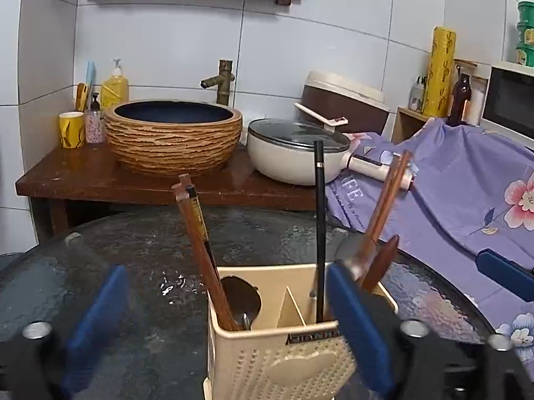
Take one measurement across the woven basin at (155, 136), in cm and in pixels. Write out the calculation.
True span: about 34.1 cm
Edge pixels: (106, 137), (239, 137)
Span in the image = 239 - 106 = 133 px
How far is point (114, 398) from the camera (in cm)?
26.2
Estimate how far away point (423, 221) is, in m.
0.710
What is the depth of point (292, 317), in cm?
25.7
